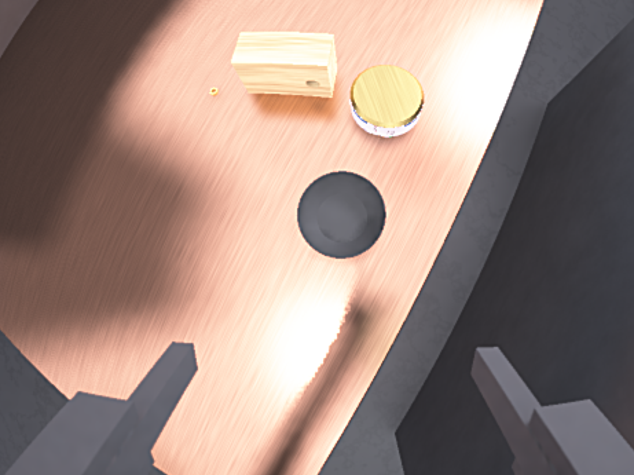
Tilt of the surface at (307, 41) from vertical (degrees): 90°
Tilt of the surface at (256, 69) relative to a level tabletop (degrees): 89°
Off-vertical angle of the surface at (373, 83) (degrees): 90°
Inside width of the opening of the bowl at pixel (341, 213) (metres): 0.093m
